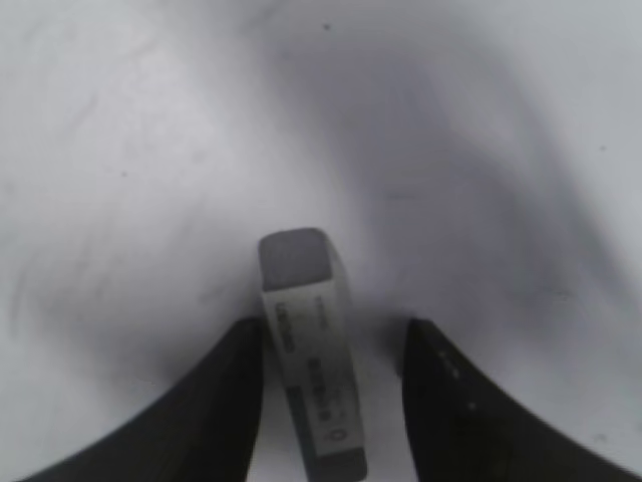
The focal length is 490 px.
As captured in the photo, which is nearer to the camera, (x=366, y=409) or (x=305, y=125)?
(x=305, y=125)

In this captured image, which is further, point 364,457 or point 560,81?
point 364,457

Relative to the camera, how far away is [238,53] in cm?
9.9

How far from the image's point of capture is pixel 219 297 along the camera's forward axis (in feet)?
0.381

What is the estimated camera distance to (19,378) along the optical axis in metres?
0.119

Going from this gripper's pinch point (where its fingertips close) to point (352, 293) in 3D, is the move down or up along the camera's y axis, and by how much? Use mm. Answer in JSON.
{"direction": "up", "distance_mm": 18}

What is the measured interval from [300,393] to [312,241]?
3.7 cm

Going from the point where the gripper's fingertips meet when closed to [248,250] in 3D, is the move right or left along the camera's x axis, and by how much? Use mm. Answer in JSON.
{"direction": "left", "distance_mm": 19}

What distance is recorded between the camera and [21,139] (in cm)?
10.1

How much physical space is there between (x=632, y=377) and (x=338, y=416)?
0.081m

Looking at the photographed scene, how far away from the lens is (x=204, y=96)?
10.1 cm

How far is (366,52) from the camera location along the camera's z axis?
101mm

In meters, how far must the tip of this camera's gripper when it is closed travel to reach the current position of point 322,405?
0.010

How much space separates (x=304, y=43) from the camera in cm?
10.0

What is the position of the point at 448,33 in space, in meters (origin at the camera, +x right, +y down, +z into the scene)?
(0.026, -0.039, 0.102)

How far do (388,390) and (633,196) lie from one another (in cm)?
7.6

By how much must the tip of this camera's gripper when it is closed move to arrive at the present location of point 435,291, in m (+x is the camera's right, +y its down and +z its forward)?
(0.025, -0.018, 0.001)

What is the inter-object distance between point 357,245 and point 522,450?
5.7 cm

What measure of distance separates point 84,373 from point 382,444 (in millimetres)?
79

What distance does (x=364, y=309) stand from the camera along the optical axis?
121 millimetres

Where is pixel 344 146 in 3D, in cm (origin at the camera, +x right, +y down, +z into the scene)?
(0.5, -1.7, 10.7)

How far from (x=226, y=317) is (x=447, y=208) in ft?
0.191

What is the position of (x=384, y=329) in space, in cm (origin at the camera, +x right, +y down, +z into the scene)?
(1.6, 2.7, 12.3)

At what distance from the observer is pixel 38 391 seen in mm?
120
